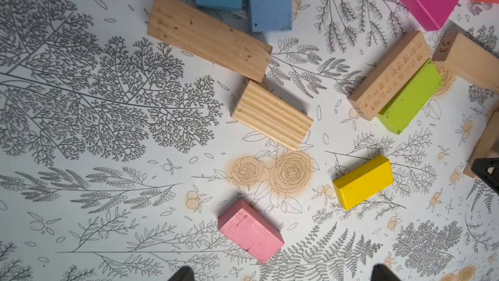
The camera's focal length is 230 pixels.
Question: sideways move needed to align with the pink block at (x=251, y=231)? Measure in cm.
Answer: left by 2.5 centimetres

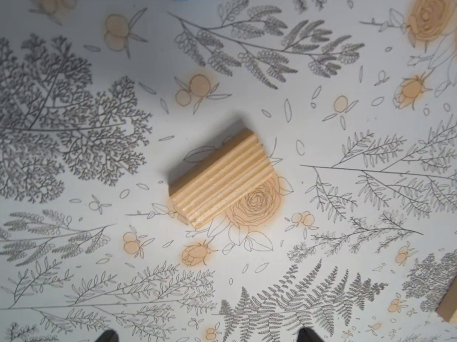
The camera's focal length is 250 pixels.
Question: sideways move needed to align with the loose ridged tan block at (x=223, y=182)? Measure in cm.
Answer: right by 1.1 centimetres

